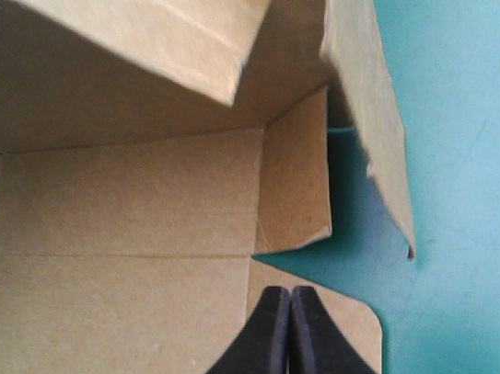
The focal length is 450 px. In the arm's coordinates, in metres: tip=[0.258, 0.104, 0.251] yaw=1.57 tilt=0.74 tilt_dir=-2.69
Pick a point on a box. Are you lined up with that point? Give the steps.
Box: at (158, 126)
Spot straight below the gripper: (388, 330)
Error right in the image: about -0.158 m
Error up in the image: about 0.144 m
Image right, in the arm's axes = (cos(yaw), sin(yaw)) = (cos(1.57), sin(1.57)) = (0.001, 1.000)
Image up, in the arm's axes = (-sin(yaw), cos(yaw)) = (-1.000, 0.001)
Move = error right * image right + error up * image up = -0.158 * (0.001, 1.000) + 0.144 * (-1.000, 0.001) = (-0.144, -0.158) m
Target = tip + move = (0.258, 0.104) + (-0.144, -0.158) = (0.114, -0.054) m
Distance to move = sqrt((-0.144)^2 + (-0.158)^2) = 0.214 m
Lined up (within 0.02 m)? 0.214 >= 0.02, so no
